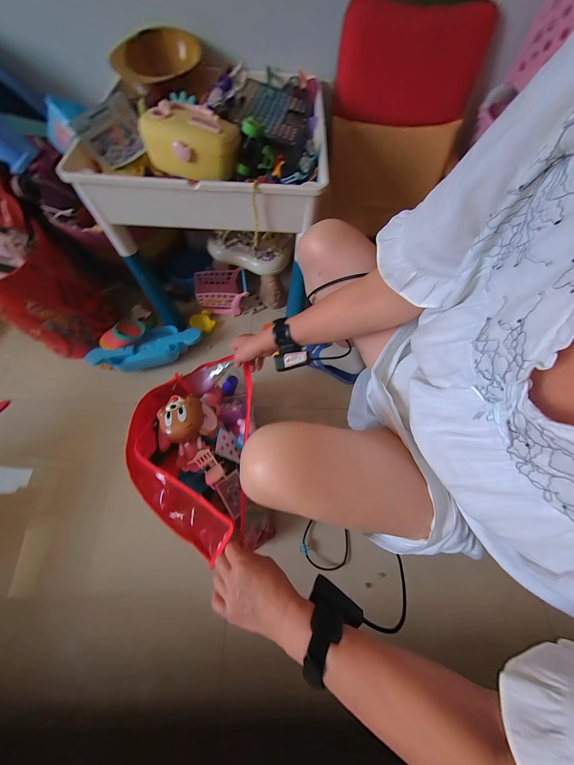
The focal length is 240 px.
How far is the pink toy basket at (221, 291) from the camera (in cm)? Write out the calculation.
Endpoints: (194, 293), (248, 293)
True size ≈ 19.7 cm
Size in pixels = 248 - 194 = 54 px
Depth = focal length × true size / size in pixels = 240 × 19.7 / 54 = 87.6 cm
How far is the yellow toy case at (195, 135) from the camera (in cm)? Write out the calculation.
Endpoints: (141, 137), (241, 137)
True size ≈ 20.9 cm
Size in pixels = 241 - 141 = 100 px
Depth = focal length × true size / size in pixels = 240 × 20.9 / 100 = 50.2 cm
